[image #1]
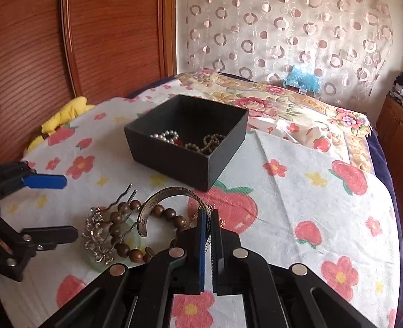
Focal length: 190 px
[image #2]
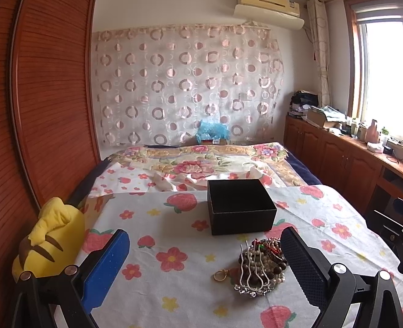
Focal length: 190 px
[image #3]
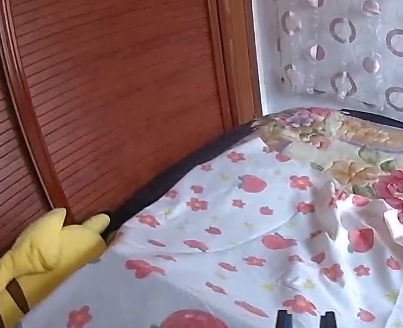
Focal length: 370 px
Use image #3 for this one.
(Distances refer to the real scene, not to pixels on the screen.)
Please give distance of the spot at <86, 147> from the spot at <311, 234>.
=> 61.7 centimeters.
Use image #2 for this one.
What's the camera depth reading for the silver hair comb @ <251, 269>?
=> 25.3 centimeters.
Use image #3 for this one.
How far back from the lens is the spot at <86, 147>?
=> 94.6 centimeters.
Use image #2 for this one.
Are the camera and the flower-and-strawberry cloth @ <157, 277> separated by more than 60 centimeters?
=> No.
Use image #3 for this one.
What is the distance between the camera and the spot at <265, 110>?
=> 238.7 centimeters.
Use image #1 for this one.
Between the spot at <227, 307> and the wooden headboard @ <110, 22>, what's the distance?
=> 117.2 centimeters.
